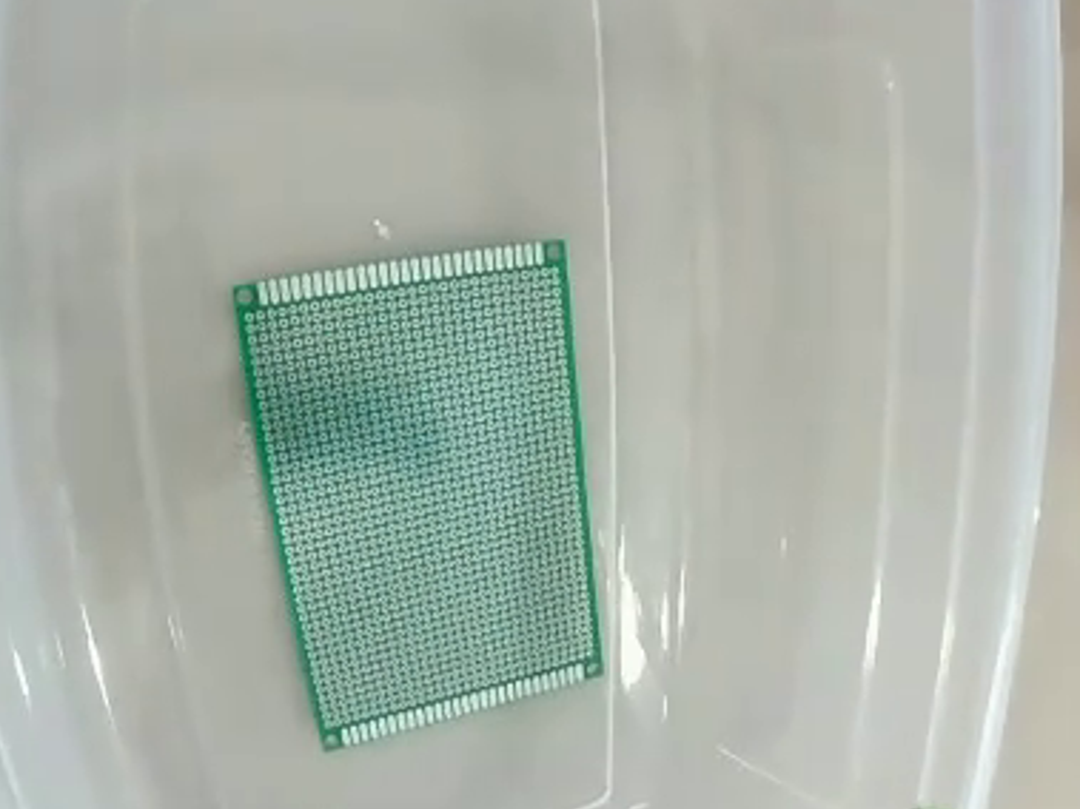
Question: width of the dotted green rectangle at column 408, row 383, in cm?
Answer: About 7.9 centimeters

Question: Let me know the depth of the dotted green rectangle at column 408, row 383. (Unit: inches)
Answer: About 9.3 inches

